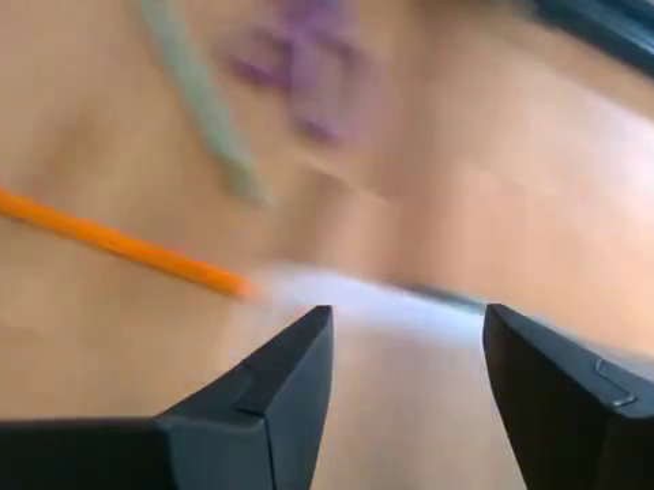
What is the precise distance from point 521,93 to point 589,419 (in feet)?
0.940

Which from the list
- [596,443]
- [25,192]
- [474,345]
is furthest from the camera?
[474,345]

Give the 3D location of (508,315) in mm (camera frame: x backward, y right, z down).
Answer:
(-93, 39, 15)

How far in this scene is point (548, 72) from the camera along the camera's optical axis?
31.2 cm

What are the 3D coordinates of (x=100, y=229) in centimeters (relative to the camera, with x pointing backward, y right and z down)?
(-18.6, -9.1, -0.6)

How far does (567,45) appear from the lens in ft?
1.089

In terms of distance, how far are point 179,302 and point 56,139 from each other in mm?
87

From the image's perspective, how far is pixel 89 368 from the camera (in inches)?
6.61

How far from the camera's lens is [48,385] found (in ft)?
0.534

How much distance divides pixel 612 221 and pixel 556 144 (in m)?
0.063

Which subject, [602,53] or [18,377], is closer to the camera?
[18,377]

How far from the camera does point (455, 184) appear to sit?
0.248 metres

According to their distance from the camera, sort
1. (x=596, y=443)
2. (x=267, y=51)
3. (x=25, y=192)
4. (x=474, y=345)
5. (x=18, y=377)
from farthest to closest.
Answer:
(x=267, y=51) > (x=474, y=345) > (x=25, y=192) > (x=18, y=377) > (x=596, y=443)

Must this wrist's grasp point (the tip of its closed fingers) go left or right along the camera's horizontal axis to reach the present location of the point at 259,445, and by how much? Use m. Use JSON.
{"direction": "left", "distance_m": 0.029}

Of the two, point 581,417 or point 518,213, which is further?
point 518,213

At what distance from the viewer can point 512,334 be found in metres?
0.083

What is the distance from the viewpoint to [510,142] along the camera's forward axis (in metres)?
0.274

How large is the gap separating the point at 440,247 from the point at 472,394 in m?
0.075

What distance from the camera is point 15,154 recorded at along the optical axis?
0.188m

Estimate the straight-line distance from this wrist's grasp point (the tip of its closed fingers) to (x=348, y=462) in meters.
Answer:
0.100

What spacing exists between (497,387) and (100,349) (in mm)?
145

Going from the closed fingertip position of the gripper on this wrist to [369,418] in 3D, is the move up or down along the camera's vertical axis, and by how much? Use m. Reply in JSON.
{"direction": "down", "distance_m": 0.056}

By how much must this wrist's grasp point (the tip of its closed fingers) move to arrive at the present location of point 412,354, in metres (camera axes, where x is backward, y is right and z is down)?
(-0.096, 0.019, 0.032)

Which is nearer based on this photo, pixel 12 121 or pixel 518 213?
pixel 12 121

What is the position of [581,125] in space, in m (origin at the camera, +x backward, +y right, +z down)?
(-0.301, 0.182, -0.086)

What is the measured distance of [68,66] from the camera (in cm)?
20.9

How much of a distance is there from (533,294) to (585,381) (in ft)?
0.623
